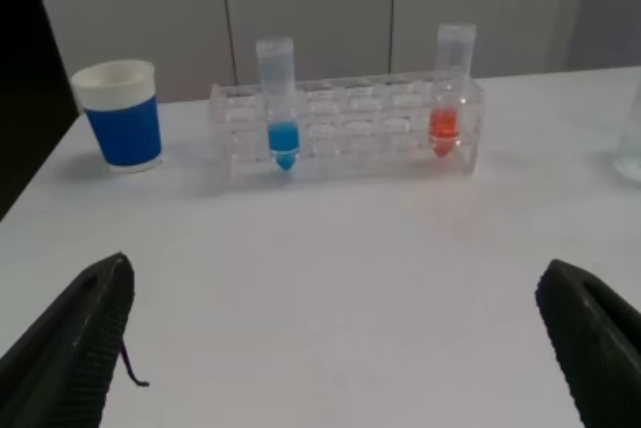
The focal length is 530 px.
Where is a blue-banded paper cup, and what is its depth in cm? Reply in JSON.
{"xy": [115, 89], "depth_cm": 47.5}
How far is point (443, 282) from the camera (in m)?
0.371
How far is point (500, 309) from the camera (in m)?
0.347
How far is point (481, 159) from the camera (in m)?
0.501
